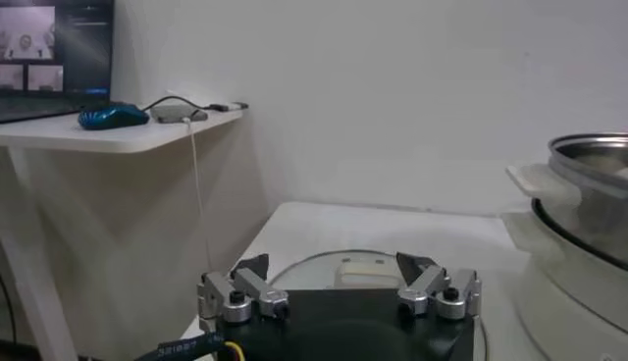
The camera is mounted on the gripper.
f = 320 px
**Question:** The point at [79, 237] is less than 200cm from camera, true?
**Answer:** Yep.

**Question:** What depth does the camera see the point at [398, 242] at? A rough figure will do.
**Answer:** Roughly 58cm.

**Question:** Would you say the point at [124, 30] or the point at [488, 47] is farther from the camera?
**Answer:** The point at [124, 30].

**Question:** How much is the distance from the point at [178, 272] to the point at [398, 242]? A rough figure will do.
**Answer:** Roughly 65cm.

